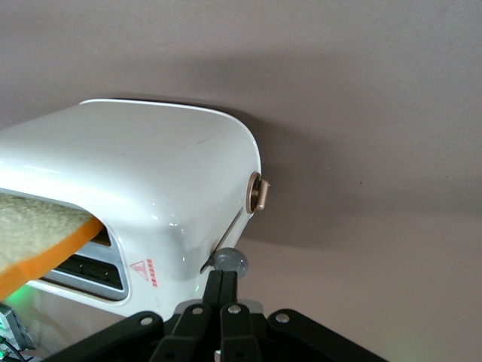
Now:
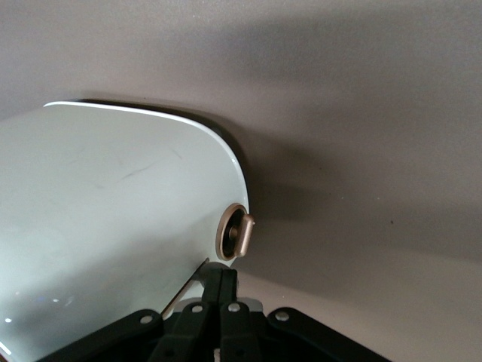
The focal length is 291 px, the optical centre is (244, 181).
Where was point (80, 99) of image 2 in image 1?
[114, 97]
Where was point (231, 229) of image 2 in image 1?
[254, 191]
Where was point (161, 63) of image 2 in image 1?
[194, 71]
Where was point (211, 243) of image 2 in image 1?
[243, 196]
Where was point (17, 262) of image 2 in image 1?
[156, 186]
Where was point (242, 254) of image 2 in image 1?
[261, 208]
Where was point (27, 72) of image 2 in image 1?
[57, 75]
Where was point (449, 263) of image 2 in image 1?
[394, 207]
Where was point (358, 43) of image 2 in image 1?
[338, 64]
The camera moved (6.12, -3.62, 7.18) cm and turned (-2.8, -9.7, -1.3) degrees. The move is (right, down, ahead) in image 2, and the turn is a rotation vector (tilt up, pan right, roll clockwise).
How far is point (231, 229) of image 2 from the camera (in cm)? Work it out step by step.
Match in image 1: (254, 191)
Lens distortion: small
With the camera's turn undone = (254, 191) rotated by (2.8, 9.7, 1.3) degrees = (304, 178)
Disparity in x = 304 − 231 = 73 px
Pixels from centre = 304 − 244 = 60 px
Depth = (focal length × move right − pixels from centre × move ahead) / disparity = (291 × 6.12 − 60 × 7.18) / 73 = (1780.92 − 430.8) / 73 = 1350.12 / 73 = 18.5 cm
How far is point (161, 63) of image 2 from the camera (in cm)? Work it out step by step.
Match in image 1: (194, 71)
Lens distortion: small
With the camera's turn undone = (194, 71) rotated by (2.8, 9.7, 1.3) degrees = (246, 56)
Disparity in x = 246 − 161 = 85 px
Pixels from centre = 246 − 244 = 2 px
Depth = (focal length × move right − pixels from centre × move ahead) / disparity = (291 × 6.12 − 2 × 7.18) / 85 = (1780.92 − 14.36) / 85 = 1766.56 / 85 = 20.8 cm
